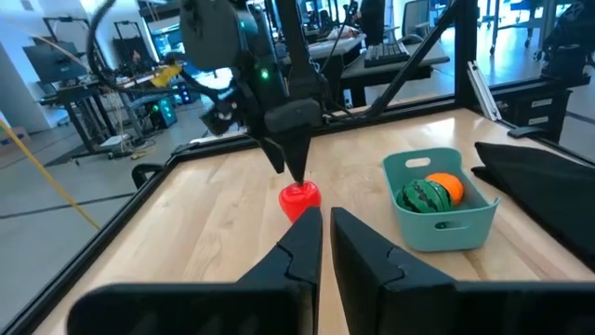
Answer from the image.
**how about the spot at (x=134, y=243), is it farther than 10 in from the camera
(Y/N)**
Y

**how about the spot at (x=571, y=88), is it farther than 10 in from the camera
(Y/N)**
Y

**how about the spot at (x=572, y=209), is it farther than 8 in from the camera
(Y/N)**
Y

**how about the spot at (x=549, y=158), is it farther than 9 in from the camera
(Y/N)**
Y

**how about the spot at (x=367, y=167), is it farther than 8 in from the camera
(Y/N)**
Y

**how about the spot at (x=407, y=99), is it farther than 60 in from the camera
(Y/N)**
N

